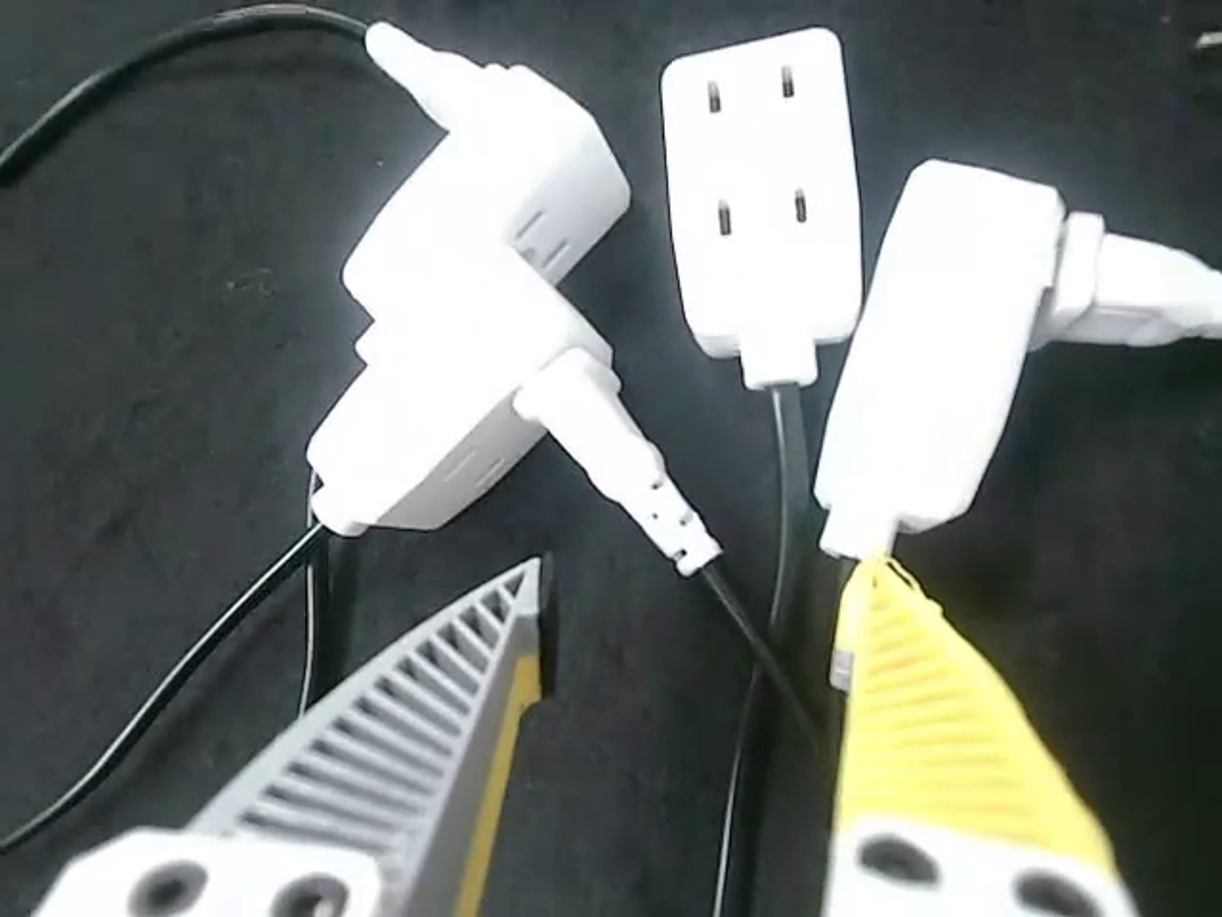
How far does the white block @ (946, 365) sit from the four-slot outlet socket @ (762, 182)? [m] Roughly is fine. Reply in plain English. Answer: Straight-line distance, the four-slot outlet socket @ (762, 182) to the white block @ (946, 365): 0.04 m.
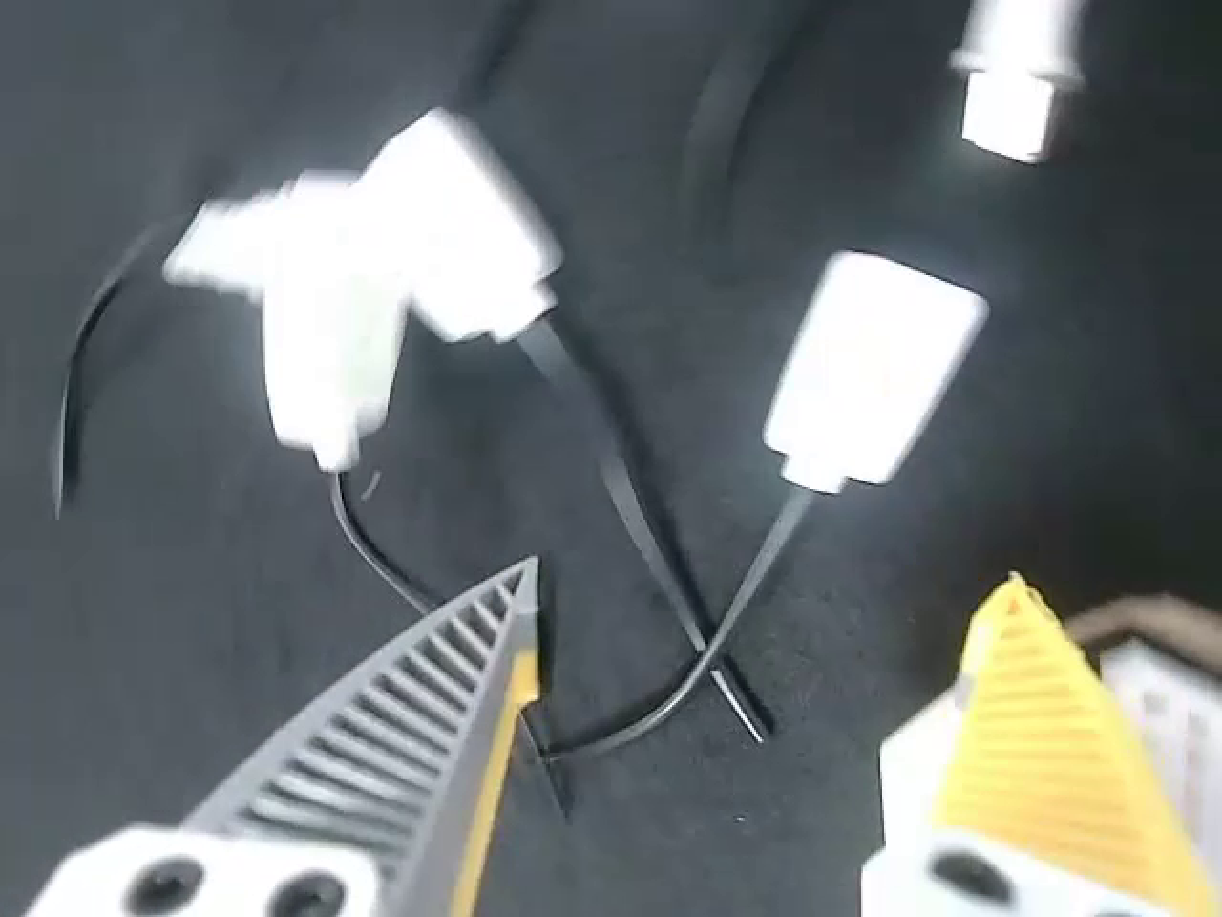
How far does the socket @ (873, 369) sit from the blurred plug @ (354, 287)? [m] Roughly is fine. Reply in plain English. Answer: Straight-line distance, the blurred plug @ (354, 287) to the socket @ (873, 369): 0.14 m.
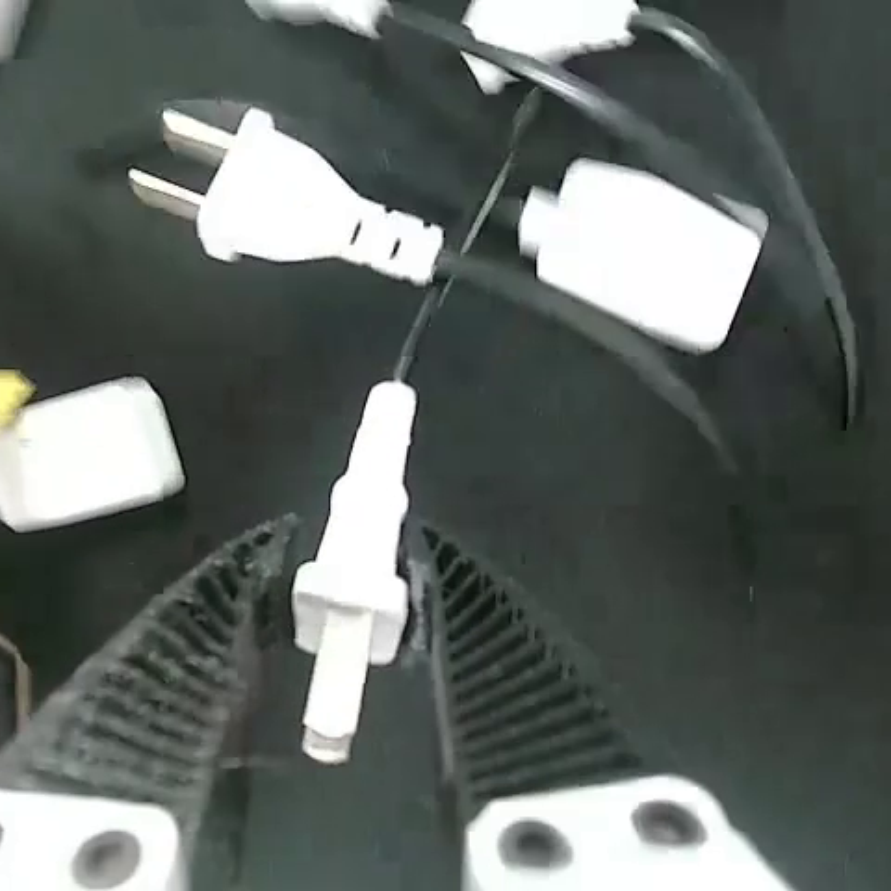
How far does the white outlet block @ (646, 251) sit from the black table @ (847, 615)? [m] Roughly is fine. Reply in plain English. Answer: Straight-line distance, the black table @ (847, 615) to the white outlet block @ (646, 251): 0.11 m.
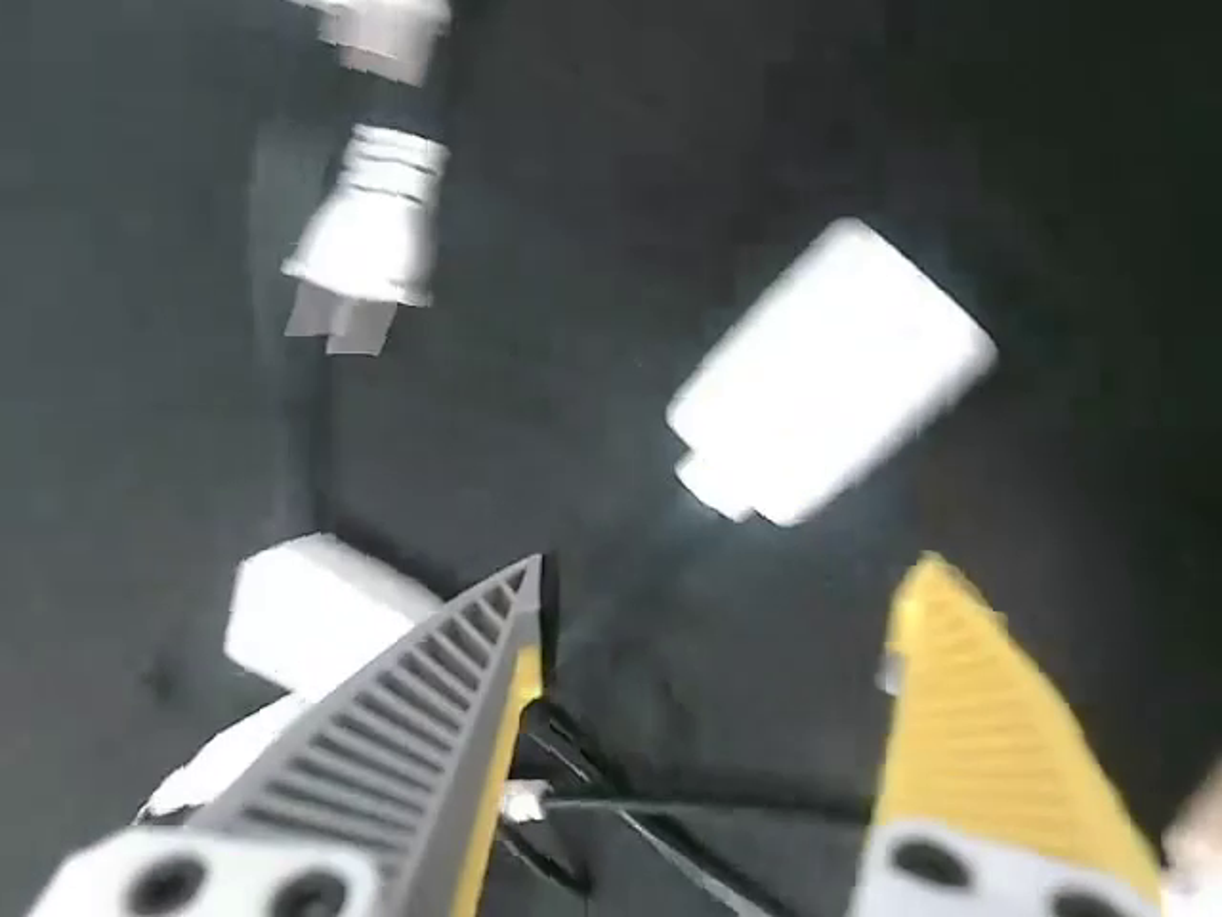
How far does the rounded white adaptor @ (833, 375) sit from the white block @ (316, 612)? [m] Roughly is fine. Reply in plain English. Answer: Straight-line distance, the white block @ (316, 612) to the rounded white adaptor @ (833, 375): 0.13 m.
